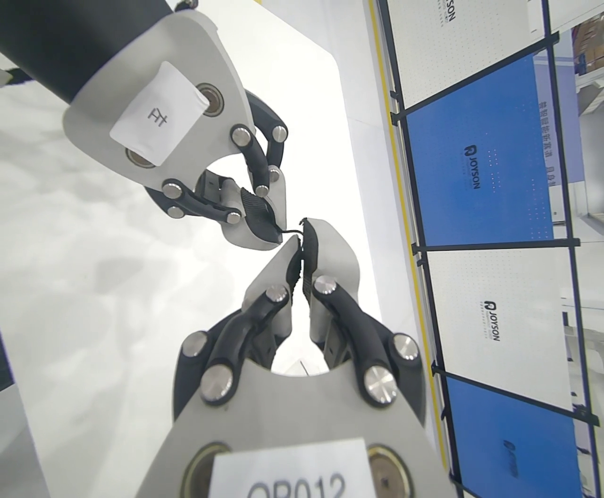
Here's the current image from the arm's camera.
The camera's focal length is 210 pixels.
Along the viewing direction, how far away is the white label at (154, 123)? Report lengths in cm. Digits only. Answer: 8.7
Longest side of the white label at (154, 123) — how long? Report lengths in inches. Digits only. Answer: 1.5
